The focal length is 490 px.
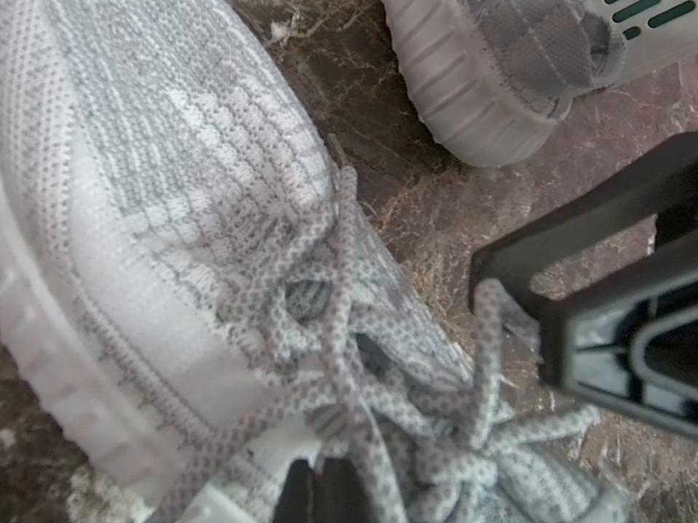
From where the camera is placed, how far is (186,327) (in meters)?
0.105

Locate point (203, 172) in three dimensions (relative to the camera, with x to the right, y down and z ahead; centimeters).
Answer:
(-3.5, -2.0, 11.1)

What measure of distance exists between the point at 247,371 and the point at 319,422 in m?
0.018

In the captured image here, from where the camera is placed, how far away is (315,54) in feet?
0.590

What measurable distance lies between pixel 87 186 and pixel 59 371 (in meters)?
0.037

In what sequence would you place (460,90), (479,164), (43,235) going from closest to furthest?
(43,235) → (460,90) → (479,164)

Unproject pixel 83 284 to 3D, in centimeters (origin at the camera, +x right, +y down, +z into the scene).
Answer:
(-5.5, 0.4, 9.9)

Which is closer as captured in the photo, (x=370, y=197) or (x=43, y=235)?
(x=43, y=235)

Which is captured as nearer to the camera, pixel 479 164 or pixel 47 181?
pixel 47 181

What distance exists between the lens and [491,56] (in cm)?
17.7

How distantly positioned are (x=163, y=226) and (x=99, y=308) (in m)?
0.020

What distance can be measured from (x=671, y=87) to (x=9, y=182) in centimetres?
46.2

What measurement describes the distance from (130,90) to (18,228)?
3.7cm

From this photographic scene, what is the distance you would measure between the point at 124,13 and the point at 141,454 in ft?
0.310

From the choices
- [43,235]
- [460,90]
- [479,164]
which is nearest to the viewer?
[43,235]

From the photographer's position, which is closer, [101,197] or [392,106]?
[101,197]

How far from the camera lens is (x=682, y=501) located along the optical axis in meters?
0.305

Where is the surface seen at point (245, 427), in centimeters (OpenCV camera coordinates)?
(-2.2, 3.2, 10.3)

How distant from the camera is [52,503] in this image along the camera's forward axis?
0.383 ft

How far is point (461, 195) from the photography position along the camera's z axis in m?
0.221

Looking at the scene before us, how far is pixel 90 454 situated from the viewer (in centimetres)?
11.2

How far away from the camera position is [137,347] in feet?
0.335

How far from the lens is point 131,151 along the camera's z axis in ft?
0.343
